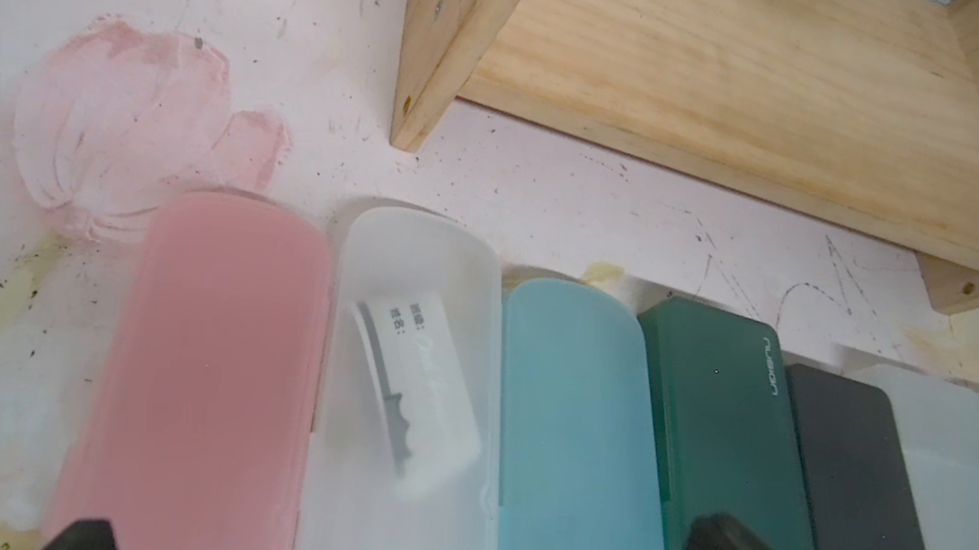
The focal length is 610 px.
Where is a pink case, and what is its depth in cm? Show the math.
Location: (188, 454)
Endpoints: (65, 464), (297, 500)
Apparent size = sqrt((297 - 65)^2 + (500 - 464)^2) = 235 px
Actual size ≈ 7.9 cm
Depth = focal length * actual size / apparent size = 610 * 7.9 / 235 = 20.5 cm
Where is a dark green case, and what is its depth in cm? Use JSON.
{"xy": [715, 360], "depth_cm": 29.3}
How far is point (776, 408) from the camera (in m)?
0.292
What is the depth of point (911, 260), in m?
0.419
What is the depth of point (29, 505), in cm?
20.1
